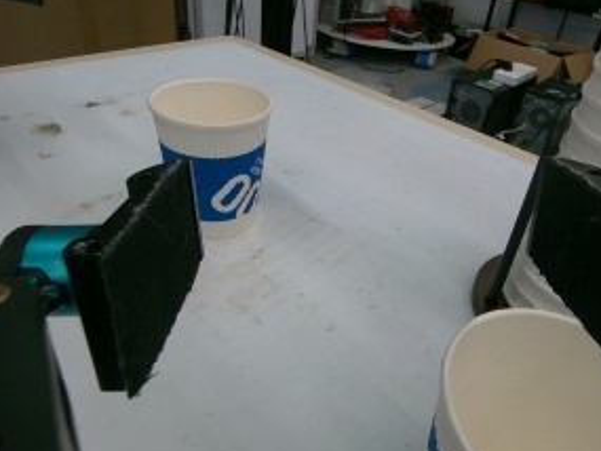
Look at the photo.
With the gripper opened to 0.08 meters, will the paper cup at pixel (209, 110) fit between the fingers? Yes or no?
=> yes
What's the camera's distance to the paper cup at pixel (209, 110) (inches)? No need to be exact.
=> 13 inches
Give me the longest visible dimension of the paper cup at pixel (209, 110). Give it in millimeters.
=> 109 millimeters
